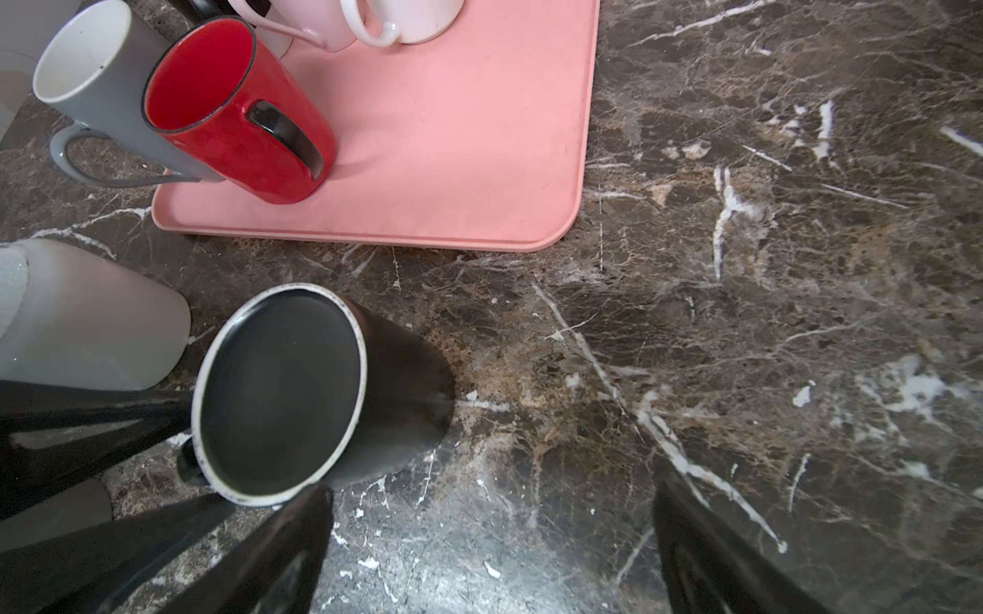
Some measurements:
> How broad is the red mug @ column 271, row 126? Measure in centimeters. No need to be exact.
The width of the red mug @ column 271, row 126 is 8 centimeters.
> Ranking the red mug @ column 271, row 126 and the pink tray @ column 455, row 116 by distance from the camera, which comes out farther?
From the camera's viewpoint, the farther of the red mug @ column 271, row 126 and the pink tray @ column 455, row 116 is the pink tray.
